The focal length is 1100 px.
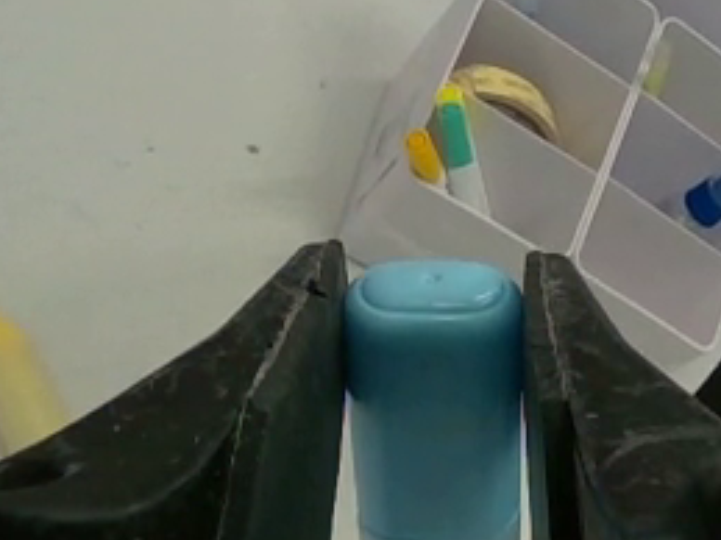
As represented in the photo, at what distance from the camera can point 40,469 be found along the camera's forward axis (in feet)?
0.264

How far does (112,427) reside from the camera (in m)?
0.091

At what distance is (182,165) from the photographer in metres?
0.528

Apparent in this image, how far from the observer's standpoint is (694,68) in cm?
58.8

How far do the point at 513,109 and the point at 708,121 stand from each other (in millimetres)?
139

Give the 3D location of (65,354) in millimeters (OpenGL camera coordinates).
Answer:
(-115, -32, -450)

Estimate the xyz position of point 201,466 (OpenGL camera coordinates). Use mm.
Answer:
(-11, -13, -80)

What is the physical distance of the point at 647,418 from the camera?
8.7cm

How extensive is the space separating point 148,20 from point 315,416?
48.3cm

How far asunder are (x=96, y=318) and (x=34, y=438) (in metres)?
0.065

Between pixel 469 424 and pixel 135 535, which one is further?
pixel 469 424

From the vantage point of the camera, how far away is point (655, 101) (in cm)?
55.8

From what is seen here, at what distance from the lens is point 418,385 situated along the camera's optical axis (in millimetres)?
140

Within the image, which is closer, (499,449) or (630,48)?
(499,449)

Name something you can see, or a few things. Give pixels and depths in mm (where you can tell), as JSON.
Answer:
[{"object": "table", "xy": [26, 34], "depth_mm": 520}, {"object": "pen", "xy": [435, 424], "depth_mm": 144}, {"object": "rubber-band ring", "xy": [505, 96]}, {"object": "blue-capped bottle", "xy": [719, 193], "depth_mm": 548}, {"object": "tray", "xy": [588, 140], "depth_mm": 563}]

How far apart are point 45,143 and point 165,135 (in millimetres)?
60

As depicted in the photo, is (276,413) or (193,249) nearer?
(276,413)

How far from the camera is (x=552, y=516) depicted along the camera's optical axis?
0.083 metres
